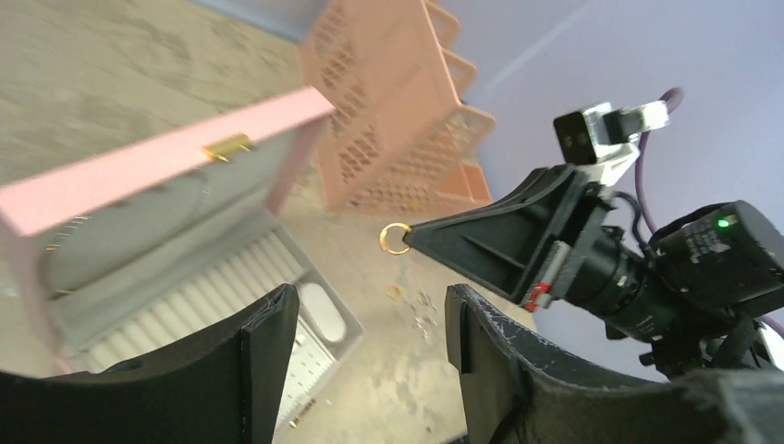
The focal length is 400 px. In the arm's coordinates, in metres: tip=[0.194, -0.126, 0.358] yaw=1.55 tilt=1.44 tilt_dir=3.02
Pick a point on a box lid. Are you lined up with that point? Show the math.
Box lid: pixel (107, 224)
Going straight down, the gripper lands at: (165, 408)
Gap right in the picture ≈ -0.095 m
Gap up in the picture ≈ 0.074 m
Picture right, in the arm's axes = (cos(yaw), sin(yaw)) = (cos(1.55), sin(1.55)) = (0.021, 1.000)
Picture up, in the arm's axes = (-sin(yaw), cos(yaw)) = (-1.000, 0.021)
Move = gap right · picture right + gap up · picture up = -0.095 · (0.021, 1.000) + 0.074 · (-1.000, 0.021) = (-0.076, -0.093) m
Target = tip + move = (0.194, -0.126) + (-0.076, -0.093) = (0.118, -0.219) m
Distance to move = √((-0.076)² + (-0.093)²) = 0.120 m
Lined up (within 0.02 m)? 0.120 ≥ 0.02, so no
